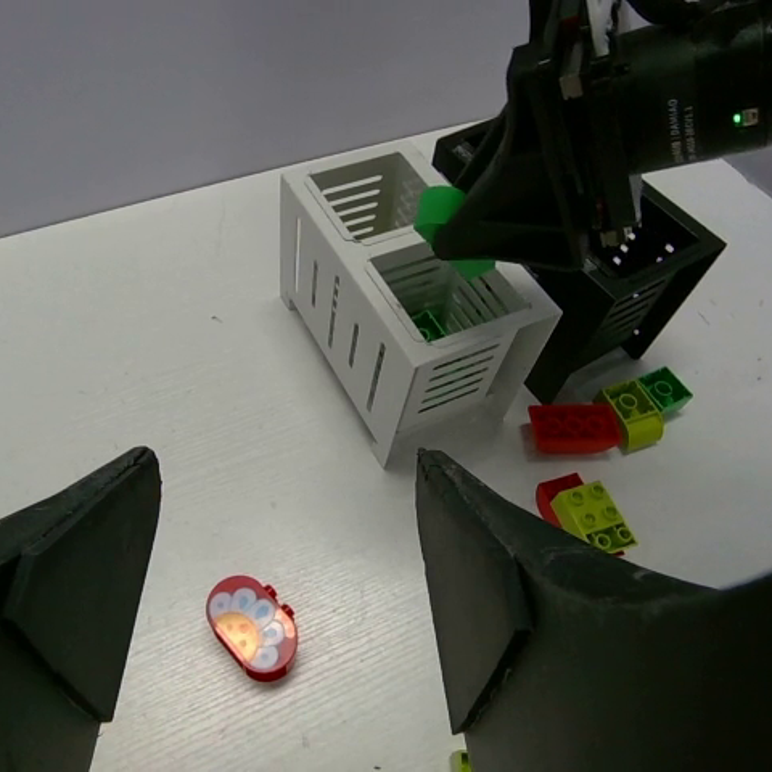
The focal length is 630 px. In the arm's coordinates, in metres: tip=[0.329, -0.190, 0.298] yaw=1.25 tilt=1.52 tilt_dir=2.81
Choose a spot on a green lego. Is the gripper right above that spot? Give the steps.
Green lego: pixel (639, 417)
Where the gripper would land: (278, 698)
Error right in the image ≈ 0.265 m
Error up in the image ≈ 0.188 m
Image right, in the arm's axes = (cos(yaw), sin(yaw)) = (cos(1.25), sin(1.25)) = (0.315, 0.949)
Image up, in the arm's axes = (-sin(yaw), cos(yaw)) = (-0.949, 0.315)
Move = error right × image right + error up × image up = 0.265 × (0.315, 0.949) + 0.188 × (-0.949, 0.315) = (-0.095, 0.311) m
Goal = tip + move = (0.329, -0.190) + (-0.095, 0.311) = (0.234, 0.121) m
Length of the move = √((-0.095)² + 0.311²) = 0.325 m
Lined up (within 0.02 m)? 0.325 ≥ 0.02, so no
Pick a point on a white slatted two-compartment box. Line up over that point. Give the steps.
White slatted two-compartment box: pixel (425, 344)
Where the gripper would land: (278, 698)
Error right in the image ≈ 0.080 m
Error up in the image ≈ 0.165 m
Image right, in the arm's axes = (cos(yaw), sin(yaw)) = (cos(1.25), sin(1.25)) = (0.315, 0.949)
Image up, in the arm's axes = (-sin(yaw), cos(yaw)) = (-0.949, 0.315)
Move = error right × image right + error up × image up = 0.080 × (0.315, 0.949) + 0.165 × (-0.949, 0.315) = (-0.131, 0.128) m
Goal = tip + move = (0.329, -0.190) + (-0.131, 0.128) = (0.198, -0.062) m
Length of the move = √((-0.131)² + 0.128²) = 0.183 m
Lined up before the move (within 0.02 m)? 0.183 ≥ 0.02, so no
